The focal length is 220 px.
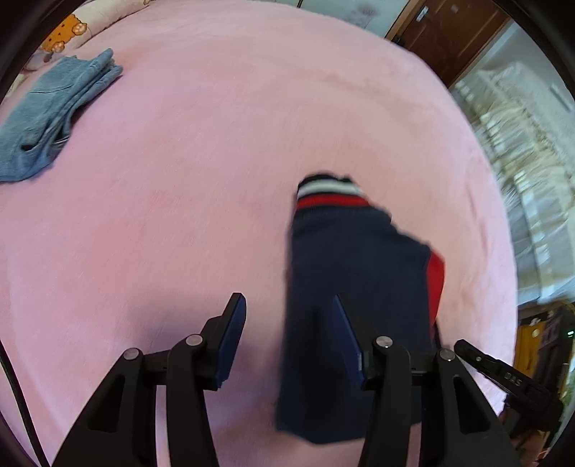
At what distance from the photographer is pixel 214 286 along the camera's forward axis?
17.4 centimetres

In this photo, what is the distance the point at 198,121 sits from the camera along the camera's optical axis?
219mm

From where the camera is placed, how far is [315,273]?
0.165m

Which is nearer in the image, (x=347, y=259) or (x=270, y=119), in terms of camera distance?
(x=347, y=259)

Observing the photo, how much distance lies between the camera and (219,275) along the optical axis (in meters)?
0.178

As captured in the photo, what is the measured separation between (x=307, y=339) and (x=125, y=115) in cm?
33.6

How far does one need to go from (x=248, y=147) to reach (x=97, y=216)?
0.579 feet

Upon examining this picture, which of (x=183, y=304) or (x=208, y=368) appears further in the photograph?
(x=183, y=304)

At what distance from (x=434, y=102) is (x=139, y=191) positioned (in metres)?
0.761

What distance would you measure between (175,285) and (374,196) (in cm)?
23.5

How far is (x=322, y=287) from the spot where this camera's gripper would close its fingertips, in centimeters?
4.0

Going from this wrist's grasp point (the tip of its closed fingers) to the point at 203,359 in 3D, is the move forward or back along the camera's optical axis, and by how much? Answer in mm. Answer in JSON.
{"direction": "back", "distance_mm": 60}

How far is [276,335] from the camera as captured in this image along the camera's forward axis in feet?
0.565

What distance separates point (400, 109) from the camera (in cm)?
35.3

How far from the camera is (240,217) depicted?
0.650 ft

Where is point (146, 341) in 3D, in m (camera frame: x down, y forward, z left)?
(0.081, 0.143, 0.115)

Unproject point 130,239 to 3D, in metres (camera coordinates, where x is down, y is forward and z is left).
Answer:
(-0.004, 0.164, 0.140)

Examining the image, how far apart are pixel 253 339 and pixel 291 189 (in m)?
0.146

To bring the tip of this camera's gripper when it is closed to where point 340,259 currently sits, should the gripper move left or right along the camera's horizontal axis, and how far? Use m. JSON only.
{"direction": "right", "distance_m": 0.042}

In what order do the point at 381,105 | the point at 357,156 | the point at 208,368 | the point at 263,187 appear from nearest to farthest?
the point at 208,368 < the point at 263,187 < the point at 357,156 < the point at 381,105

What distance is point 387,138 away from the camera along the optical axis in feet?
0.979

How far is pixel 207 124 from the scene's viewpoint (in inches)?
8.66

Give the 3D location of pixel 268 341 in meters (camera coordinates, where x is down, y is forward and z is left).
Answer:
(0.081, 0.169, 0.015)

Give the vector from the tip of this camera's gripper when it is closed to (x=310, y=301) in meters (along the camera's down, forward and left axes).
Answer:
(0.008, 0.028, -0.018)

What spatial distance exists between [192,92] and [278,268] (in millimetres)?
263

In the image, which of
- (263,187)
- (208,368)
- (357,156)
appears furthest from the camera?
(357,156)

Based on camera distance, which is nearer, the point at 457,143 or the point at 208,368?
the point at 208,368
